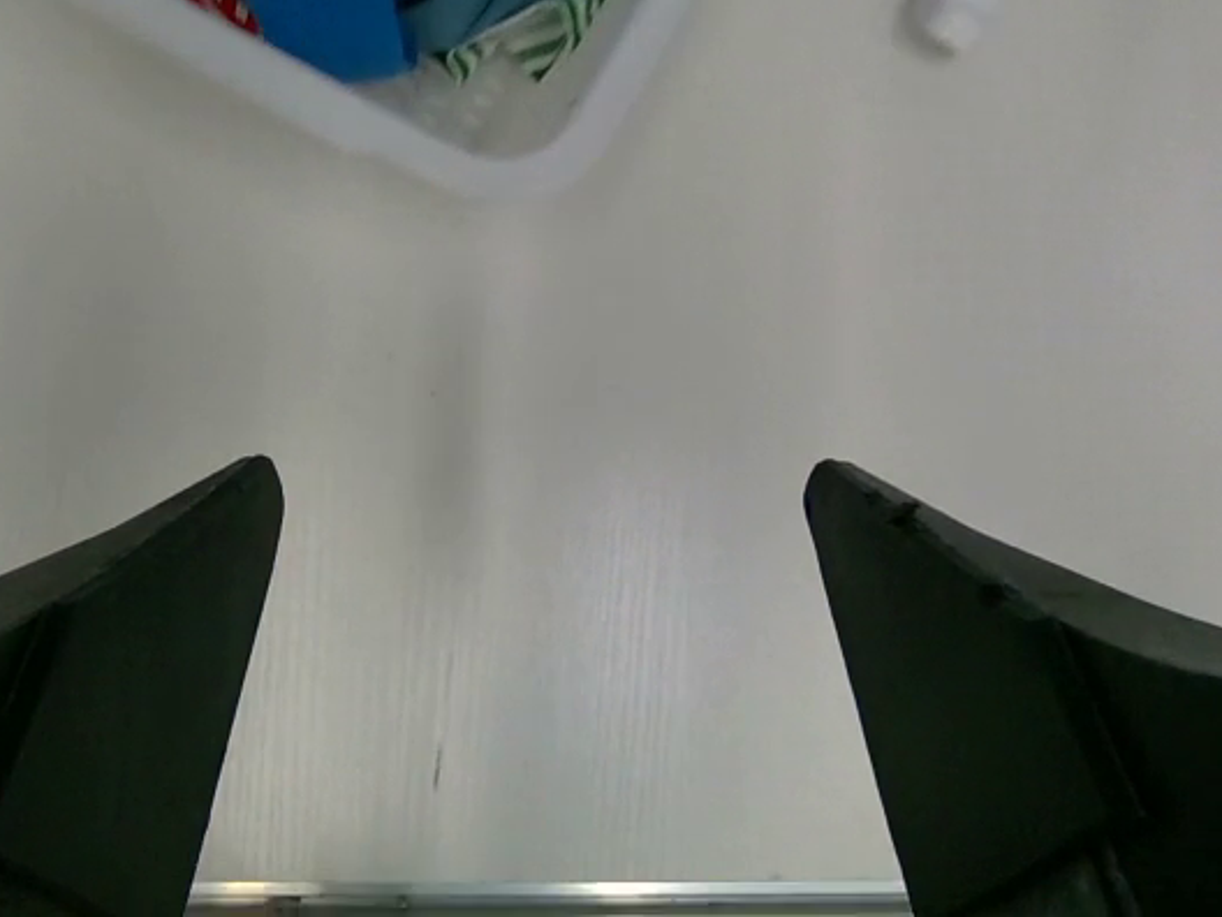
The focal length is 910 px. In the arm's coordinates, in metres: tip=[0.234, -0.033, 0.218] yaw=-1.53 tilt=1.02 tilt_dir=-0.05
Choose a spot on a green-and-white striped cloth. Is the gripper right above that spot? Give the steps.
Green-and-white striped cloth: at (542, 35)
Going straight down, the gripper lands at: (483, 494)
Offset right in the picture ≈ 0.016 m
Offset up in the picture ≈ 0.168 m
Picture right, in the arm's axes = (cos(yaw), sin(yaw)) = (cos(-1.53), sin(-1.53)) = (0.041, -0.999)
Picture up, in the arm's axes = (-sin(yaw), cos(yaw)) = (0.999, 0.041)
Move = offset right × picture right + offset up × picture up = 0.016 × (0.041, -0.999) + 0.168 × (0.999, 0.041) = (0.168, -0.009) m
Goal = tip + move = (0.234, -0.033) + (0.168, -0.009) = (0.402, -0.042) m
Length of the move = √(0.168² + (-0.009)²) = 0.168 m
Lined up (within 0.02 m)? 0.168 ≥ 0.02, so no
